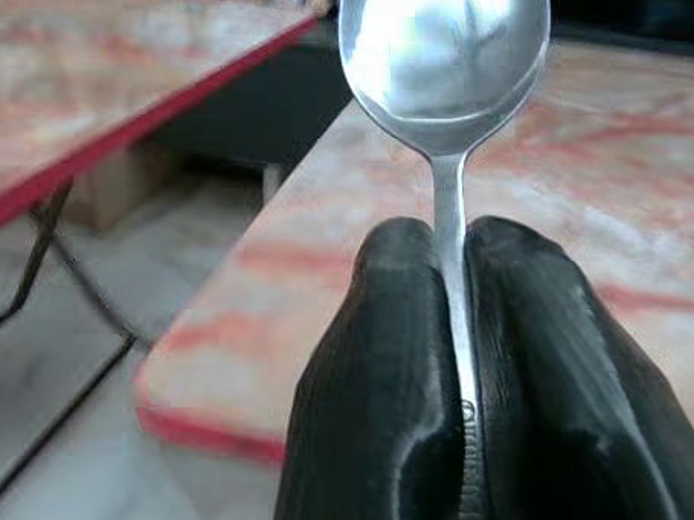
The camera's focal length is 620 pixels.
- What is the distance between the camera and point column 189, row 365?
A) 113 mm
B) 232 mm
- B) 232 mm
- Which has more distance from the camera: point column 192, row 394 or point column 455, row 87?
A) point column 192, row 394
B) point column 455, row 87
- A) point column 192, row 394
- camera to point column 28, row 98 distance pls
A) 926 mm
B) 1787 mm
C) 480 mm
- C) 480 mm
- Determine whether point column 630, row 66 is positioned at a distance of less than 1000 mm from the camera.
A) No
B) Yes
- B) Yes
- camera to point column 498, row 121 distance pls
A) 611 mm
B) 120 mm
C) 206 mm
D) 355 mm
- B) 120 mm
- What's the depth to point column 455, row 93?
A) 120 mm
B) 83 mm
- A) 120 mm
